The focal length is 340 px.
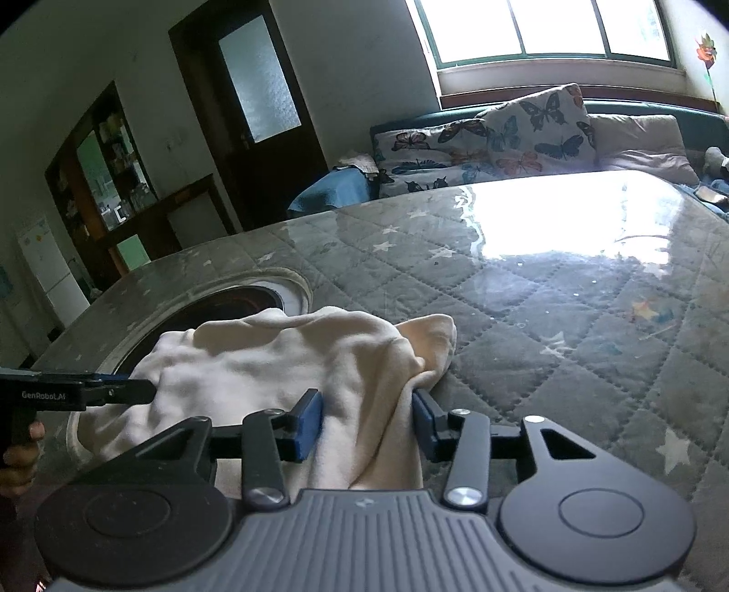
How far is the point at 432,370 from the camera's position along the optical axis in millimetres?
160

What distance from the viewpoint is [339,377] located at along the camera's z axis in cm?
15.7

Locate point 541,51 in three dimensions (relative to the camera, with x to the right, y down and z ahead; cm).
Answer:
(130.1, -195.5, 165.8)

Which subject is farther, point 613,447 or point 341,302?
point 341,302

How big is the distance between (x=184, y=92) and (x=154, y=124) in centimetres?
44.6

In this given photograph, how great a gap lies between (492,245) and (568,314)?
0.122 metres

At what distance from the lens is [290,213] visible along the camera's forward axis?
4.329 feet

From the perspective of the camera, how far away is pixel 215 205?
7.812ft

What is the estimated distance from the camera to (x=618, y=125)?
113.1 cm

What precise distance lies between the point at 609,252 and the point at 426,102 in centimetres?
182.8

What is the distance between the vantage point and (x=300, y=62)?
1625 millimetres

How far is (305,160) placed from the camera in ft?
7.301

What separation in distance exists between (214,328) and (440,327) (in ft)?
0.585

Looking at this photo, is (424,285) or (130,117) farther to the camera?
(130,117)

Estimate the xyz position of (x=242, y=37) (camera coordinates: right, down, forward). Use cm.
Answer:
(-94.2, -213.8, 179.5)

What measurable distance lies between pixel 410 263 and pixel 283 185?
239.3 centimetres

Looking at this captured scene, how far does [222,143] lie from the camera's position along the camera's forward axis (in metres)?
2.186

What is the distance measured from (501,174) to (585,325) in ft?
4.848

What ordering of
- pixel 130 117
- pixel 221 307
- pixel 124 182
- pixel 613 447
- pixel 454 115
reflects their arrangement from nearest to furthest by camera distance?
1. pixel 613 447
2. pixel 221 307
3. pixel 454 115
4. pixel 130 117
5. pixel 124 182

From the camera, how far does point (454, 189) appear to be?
46.1 cm

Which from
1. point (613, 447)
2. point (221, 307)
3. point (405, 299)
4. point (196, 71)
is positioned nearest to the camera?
point (613, 447)

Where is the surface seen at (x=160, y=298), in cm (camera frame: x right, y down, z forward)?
(-33.3, -2.9, 47.7)

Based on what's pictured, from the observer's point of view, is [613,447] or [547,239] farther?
[547,239]
